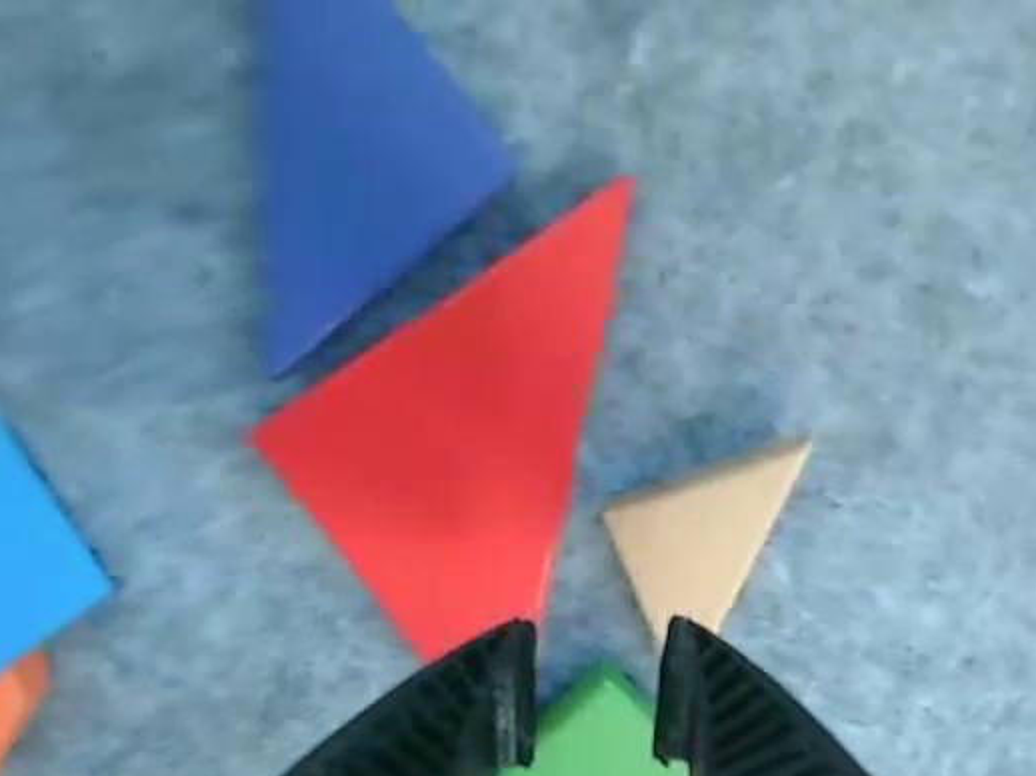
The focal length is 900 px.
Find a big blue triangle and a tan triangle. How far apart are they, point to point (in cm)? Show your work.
Big blue triangle: pixel (383, 155), depth ~ 12.1 cm
Tan triangle: pixel (689, 535), depth ~ 13.8 cm
Gap in the image plane ~ 6.7 cm
Depth gap = 13.8 - 12.1 = 1.7 cm
Total distance = sqrt(gap in the image plane**2 + depth gap**2) = sqrt(6.7**2 + 1.7**2) = 6.9 cm
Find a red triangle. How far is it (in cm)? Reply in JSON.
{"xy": [433, 455], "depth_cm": 13.4}
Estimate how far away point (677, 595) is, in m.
0.141
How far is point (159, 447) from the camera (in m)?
0.141
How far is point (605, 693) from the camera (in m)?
0.147
